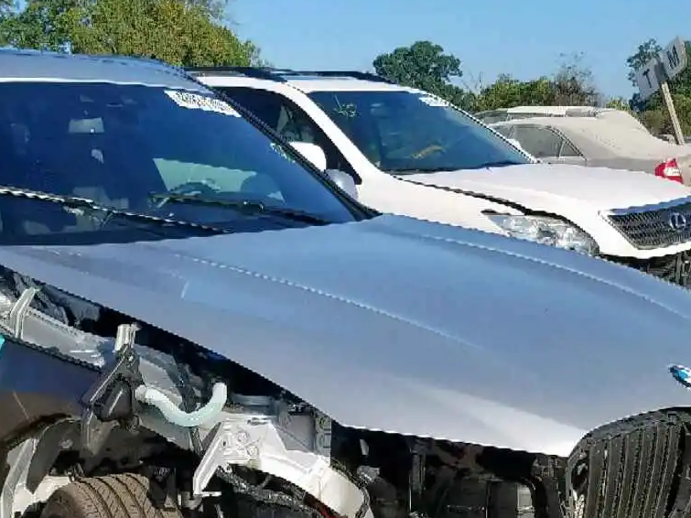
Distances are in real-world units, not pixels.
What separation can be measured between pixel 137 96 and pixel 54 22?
170 ft

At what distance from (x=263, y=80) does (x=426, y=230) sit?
466cm

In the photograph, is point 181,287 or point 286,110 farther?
point 286,110

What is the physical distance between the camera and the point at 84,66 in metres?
4.54

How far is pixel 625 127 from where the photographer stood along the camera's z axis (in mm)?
15909

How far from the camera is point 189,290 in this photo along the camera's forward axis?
3.11 meters

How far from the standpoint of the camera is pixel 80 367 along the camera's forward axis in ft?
9.59

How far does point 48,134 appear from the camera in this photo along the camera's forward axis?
3.99m

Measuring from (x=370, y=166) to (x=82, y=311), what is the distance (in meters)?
5.24

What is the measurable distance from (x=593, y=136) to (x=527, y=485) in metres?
12.7

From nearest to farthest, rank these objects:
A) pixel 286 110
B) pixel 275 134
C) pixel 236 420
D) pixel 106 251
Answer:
1. pixel 236 420
2. pixel 106 251
3. pixel 275 134
4. pixel 286 110

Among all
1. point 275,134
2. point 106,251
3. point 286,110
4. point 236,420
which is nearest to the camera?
point 236,420

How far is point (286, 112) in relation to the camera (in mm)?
8635

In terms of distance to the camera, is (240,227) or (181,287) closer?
(181,287)

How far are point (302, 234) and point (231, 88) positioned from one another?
491cm

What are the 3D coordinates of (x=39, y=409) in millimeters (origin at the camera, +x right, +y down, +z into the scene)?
(-734, 361, 2951)

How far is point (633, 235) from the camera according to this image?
8.15 m

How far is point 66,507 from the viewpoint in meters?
2.91

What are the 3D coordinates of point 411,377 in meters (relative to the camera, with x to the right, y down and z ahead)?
(0.14, 0.26, 2.78)

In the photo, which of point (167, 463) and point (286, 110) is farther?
point (286, 110)

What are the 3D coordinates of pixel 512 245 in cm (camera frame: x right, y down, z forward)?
(54, -4, 421)

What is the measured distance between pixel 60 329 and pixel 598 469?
135 centimetres

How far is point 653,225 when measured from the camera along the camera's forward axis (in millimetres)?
8412
